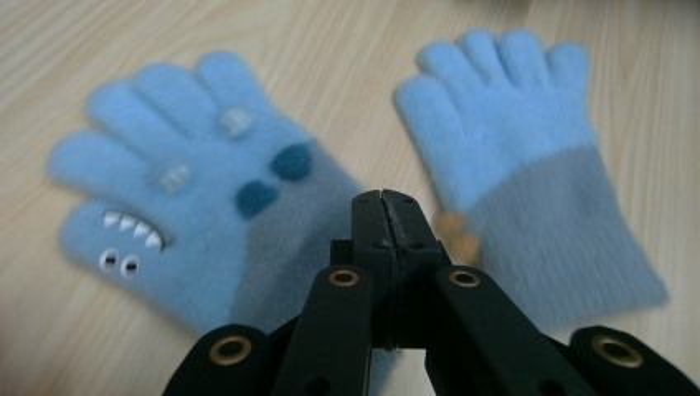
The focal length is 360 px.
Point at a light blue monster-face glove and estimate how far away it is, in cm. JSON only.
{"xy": [492, 104], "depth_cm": 15.0}
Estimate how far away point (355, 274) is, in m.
0.07
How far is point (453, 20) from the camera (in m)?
0.18
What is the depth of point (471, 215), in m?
0.14
